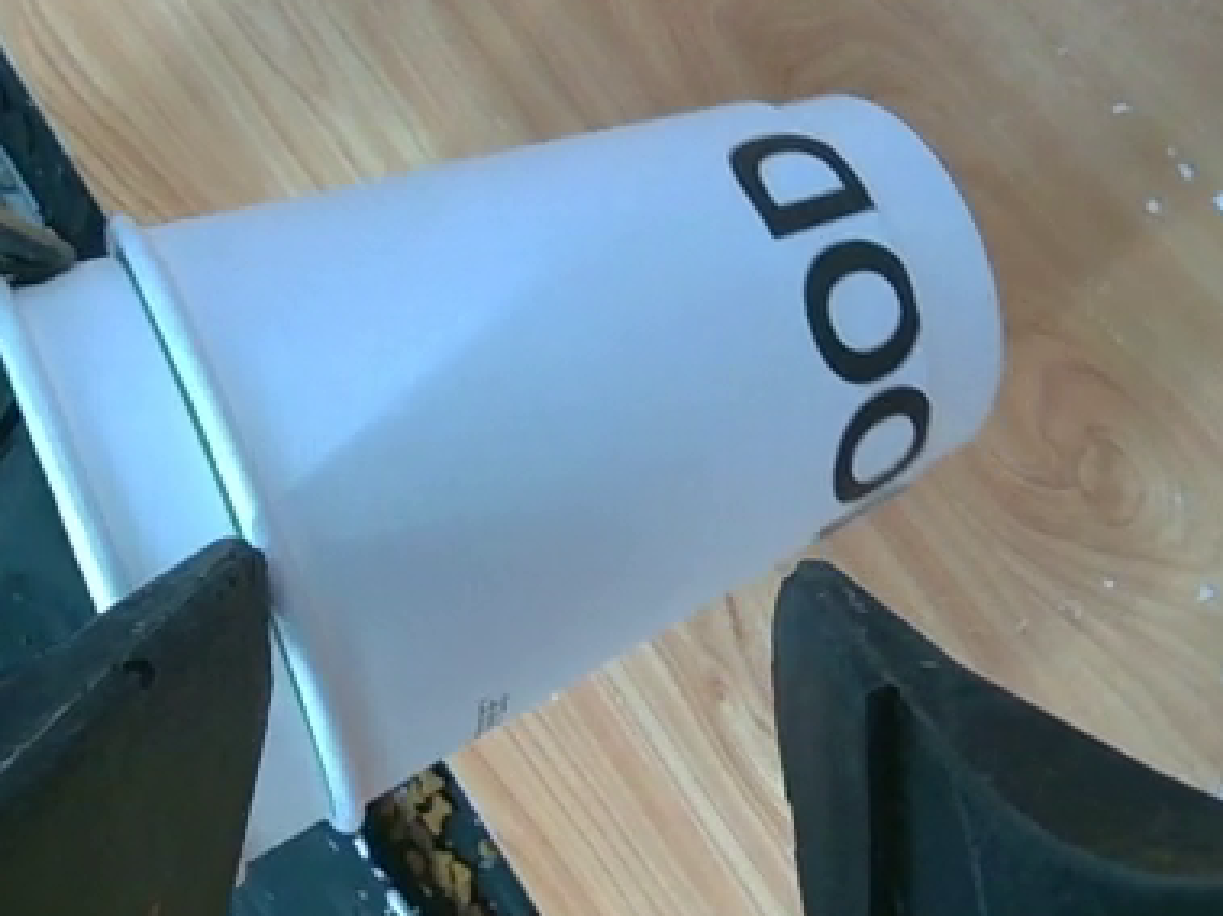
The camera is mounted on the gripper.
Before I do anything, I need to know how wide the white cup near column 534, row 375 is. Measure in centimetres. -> About 6.7 cm
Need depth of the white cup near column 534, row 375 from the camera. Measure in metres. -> About 0.165 m
